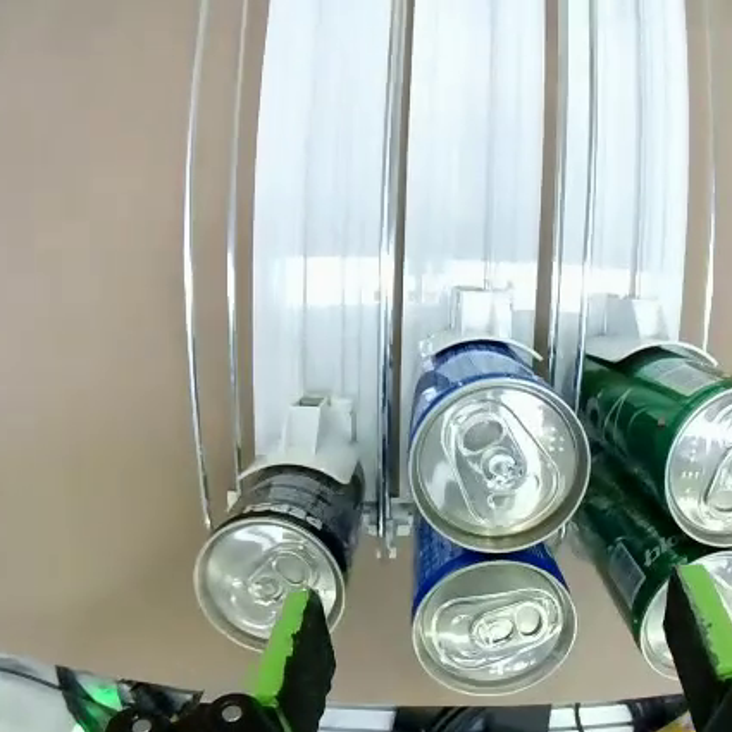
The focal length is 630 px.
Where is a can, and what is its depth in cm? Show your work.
Location: (495, 619)
Endpoints: (412, 606), (574, 611)
Span in pixels = √((574 - 412)² + (611 - 606)²) = 162 px
Actual span ≈ 5.0 cm
Distance from the camera = focal length · actual span / span in pixels = 630 · 5.0 / 162 = 19.4 cm
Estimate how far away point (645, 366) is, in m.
0.227
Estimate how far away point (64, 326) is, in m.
0.294
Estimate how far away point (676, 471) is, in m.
0.176
